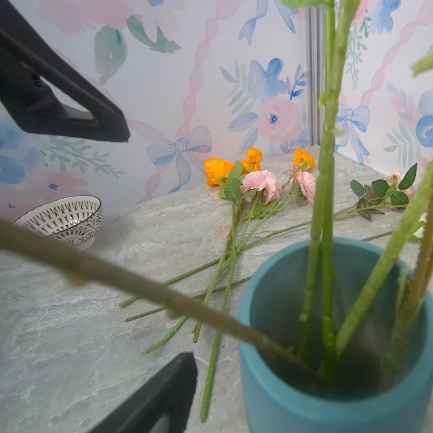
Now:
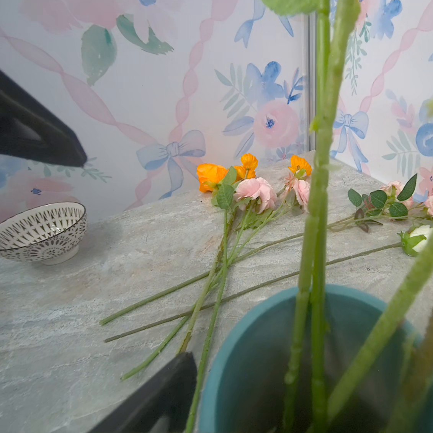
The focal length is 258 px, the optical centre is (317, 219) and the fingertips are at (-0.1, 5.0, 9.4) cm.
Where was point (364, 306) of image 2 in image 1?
[366, 252]
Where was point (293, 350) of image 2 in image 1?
[306, 292]
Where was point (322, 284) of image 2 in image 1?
[330, 235]
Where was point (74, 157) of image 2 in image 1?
[121, 134]
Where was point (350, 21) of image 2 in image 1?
[352, 11]
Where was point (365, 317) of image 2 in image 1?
[367, 263]
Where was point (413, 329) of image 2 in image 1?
[406, 265]
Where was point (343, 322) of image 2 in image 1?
[347, 272]
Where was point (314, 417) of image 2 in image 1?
[325, 352]
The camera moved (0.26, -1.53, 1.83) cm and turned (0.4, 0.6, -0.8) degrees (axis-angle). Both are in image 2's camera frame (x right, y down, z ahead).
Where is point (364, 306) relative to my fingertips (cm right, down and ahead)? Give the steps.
Match in image 1: (366, 252)
Lens distortion: small
With the camera's turn undone = (366, 252) rotated by (-0.4, -0.6, 0.8) degrees = (363, 254)
Shift in y = 254 − 306 = -52 px
Pixels from centre = 254 − 219 = 35 px
Depth = (focal length × move down − pixels from centre × move ahead) ÷ shift = (258 × (-1.53) − 35 × 1.83) ÷ (-52) = (-394.74 − 64.05) ÷ (-52) = -458.79 ÷ (-52) = 8.8 cm
Right of the camera ≈ 1.6 cm
Down from the camera ≈ 2.8 cm
Offset = (right, down, depth) − fingertips = (1.6, 2.8, 8.8) − (-0.1, 5.0, 9.4) = (1.7, -2.2, -0.6) cm
Would closing now pinch that exact spot? no
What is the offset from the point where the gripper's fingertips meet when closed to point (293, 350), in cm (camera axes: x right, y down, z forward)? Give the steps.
Match in image 1: (306, 292)
Lens distortion: small
With the camera's turn undone = (306, 292) rotated by (-0.4, -0.6, 0.8) degrees = (302, 294)
Shift in y = 294 − 350 = -56 px
Pixels from centre = 294 − 219 = 75 px
Depth = (focal length × move down − pixels from centre × move ahead) ÷ shift = (258 × (-1.53) − 75 × 1.83) ÷ (-56) = (-394.74 − 137.25) ÷ (-56) = -531.99 ÷ (-56) = 9.5 cm
Right of the camera ≈ -0.9 cm
Down from the camera ≈ 4.5 cm
Offset = (right, down, depth) − fingertips = (-0.9, 4.5, 9.5) − (-0.1, 5.0, 9.4) = (-0.8, -0.5, 0.1) cm
Would closing now pinch that exact spot? yes
